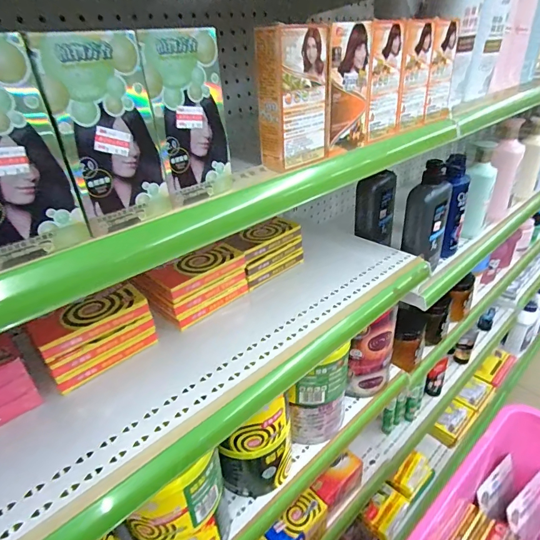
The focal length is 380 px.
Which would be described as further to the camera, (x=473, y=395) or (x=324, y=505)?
(x=473, y=395)

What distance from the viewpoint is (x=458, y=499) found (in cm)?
84.5

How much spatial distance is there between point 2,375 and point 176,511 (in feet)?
0.81

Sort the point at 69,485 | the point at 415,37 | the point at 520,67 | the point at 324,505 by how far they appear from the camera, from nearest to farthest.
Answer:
the point at 69,485, the point at 415,37, the point at 520,67, the point at 324,505

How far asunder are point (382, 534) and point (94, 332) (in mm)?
1125

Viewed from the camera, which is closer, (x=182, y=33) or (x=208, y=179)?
(x=182, y=33)

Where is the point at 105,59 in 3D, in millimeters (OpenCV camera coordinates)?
(-104, -133, 243)

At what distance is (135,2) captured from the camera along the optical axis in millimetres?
559

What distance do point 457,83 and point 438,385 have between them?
3.039 ft

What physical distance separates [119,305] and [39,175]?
0.28 metres

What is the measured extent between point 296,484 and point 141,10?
77.9cm

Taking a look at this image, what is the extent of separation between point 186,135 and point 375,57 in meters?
0.25

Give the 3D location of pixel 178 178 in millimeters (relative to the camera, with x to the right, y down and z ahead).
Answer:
(-72, -72, 304)

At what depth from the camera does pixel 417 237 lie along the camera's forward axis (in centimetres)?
70.2

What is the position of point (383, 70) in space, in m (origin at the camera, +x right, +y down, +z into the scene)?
(0.127, -0.222, 0.429)

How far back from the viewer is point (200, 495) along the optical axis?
1.544 feet

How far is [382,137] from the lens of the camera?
0.47m

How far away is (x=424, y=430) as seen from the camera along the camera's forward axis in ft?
3.71

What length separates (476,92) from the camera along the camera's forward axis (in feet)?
2.07

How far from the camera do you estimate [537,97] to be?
84.2cm

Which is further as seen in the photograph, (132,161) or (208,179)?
(208,179)

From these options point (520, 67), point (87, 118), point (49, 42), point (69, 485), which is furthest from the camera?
point (520, 67)

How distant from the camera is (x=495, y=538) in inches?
31.18
